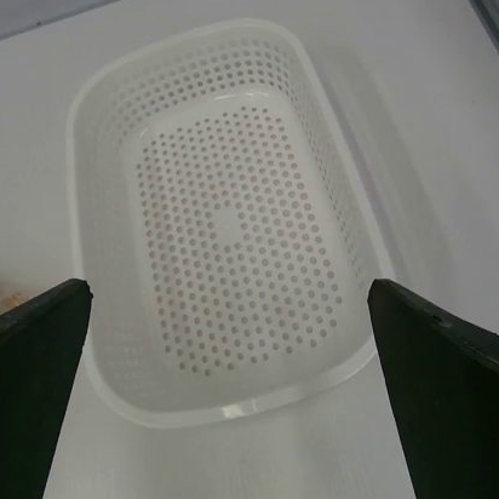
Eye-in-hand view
> If the gripper moves 40 cm in the direction it points, is it still short of the basket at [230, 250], or not?
no
